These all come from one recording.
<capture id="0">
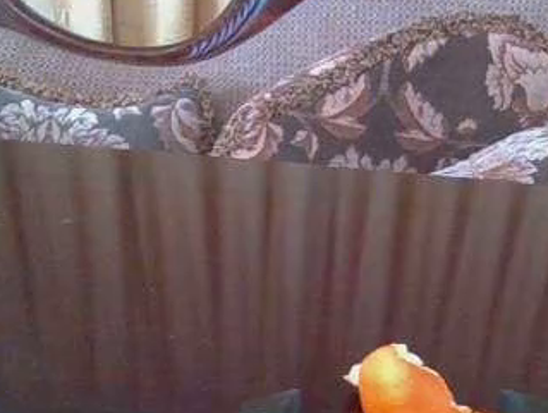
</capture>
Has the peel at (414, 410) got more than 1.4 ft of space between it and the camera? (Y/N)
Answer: N
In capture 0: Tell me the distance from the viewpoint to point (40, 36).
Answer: ~5.5 ft
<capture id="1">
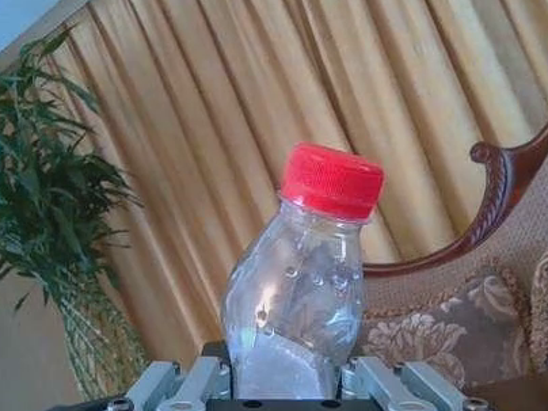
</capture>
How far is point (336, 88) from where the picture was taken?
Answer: ~7.4 ft
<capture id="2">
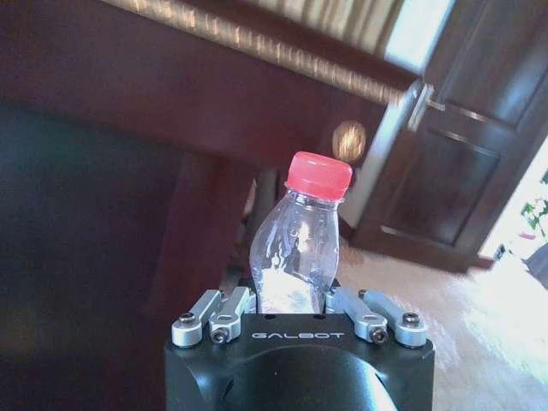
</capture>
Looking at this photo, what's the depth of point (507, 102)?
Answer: ~5.5 ft
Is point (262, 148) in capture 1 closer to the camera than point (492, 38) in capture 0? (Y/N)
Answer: N
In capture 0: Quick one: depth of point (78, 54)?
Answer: ~5.5 ft
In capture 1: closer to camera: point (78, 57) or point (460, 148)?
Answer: point (460, 148)
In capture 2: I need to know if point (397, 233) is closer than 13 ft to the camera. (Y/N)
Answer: Y
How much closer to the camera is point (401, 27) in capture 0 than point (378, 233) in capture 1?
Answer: 2.8 ft
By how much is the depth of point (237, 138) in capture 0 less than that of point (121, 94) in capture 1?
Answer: 4.1 ft
